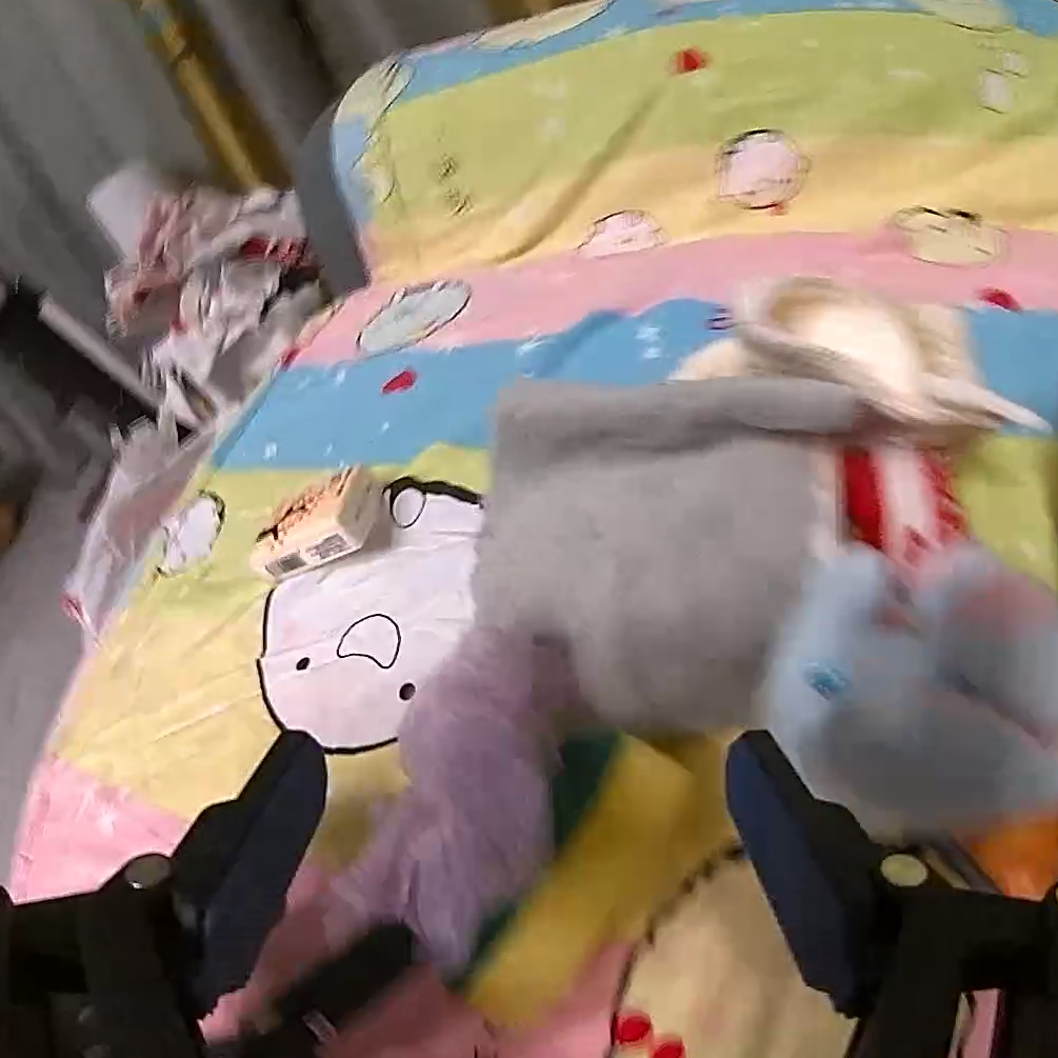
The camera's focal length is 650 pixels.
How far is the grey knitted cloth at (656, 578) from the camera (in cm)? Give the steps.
Actual span ≈ 11.8 cm
Edge pixels: (635, 730), (683, 383)
Span in the image = √((683 − 635)² + (730 − 383)²) = 350 px
Depth = focal length × actual span / span in the image = 650 × 11.8 / 350 = 21.9 cm
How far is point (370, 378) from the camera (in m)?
0.464
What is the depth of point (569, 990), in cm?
17.7
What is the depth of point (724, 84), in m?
0.388
